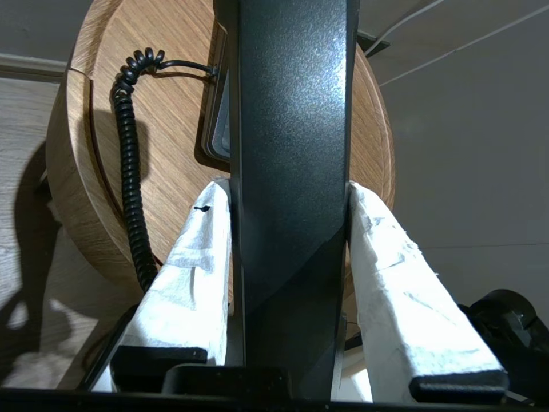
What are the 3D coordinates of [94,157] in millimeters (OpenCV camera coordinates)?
(-141, -38, 282)

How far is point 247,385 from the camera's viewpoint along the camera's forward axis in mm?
63

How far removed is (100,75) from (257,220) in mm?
250

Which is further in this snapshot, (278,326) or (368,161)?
(368,161)

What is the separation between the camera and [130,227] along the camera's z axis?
281 millimetres

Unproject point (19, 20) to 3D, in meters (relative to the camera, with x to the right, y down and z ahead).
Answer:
(-0.421, -0.306, 0.588)

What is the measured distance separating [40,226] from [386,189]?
69.7 cm

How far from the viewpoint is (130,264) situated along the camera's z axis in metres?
0.289

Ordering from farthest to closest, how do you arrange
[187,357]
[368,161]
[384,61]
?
[384,61], [368,161], [187,357]

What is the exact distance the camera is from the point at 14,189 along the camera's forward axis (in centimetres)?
73.3

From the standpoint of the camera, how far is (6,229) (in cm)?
71.7

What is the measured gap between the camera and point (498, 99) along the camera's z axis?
91.5 cm

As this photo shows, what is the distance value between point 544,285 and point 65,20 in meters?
1.120

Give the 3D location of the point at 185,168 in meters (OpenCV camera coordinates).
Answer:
(-0.082, -0.035, 0.338)

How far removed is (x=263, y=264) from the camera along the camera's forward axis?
0.123 meters

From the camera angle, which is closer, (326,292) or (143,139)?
(326,292)

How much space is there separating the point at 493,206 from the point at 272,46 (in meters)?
0.988

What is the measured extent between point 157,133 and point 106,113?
0.151ft

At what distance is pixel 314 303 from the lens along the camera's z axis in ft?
0.418

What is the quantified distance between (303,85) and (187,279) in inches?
2.67

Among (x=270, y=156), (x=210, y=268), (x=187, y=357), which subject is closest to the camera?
(x=187, y=357)

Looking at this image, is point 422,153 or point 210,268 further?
point 422,153

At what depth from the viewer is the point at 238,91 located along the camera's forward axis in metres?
0.115
